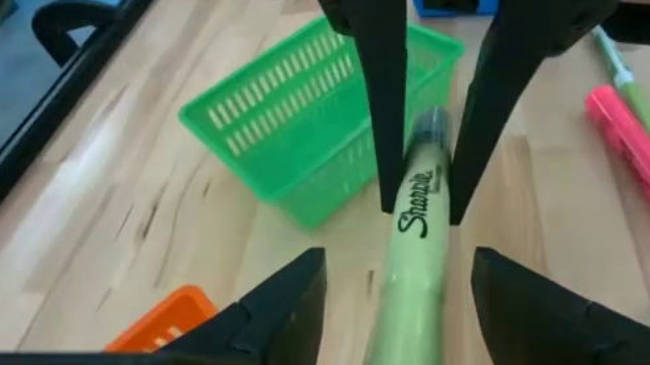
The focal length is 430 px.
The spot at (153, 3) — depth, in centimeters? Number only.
53.9

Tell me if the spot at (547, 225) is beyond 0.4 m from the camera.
no

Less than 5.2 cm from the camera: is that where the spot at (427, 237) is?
no

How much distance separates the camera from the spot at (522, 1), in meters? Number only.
0.109

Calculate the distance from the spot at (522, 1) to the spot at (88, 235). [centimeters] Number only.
31.1

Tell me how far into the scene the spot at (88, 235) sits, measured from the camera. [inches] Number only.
12.4

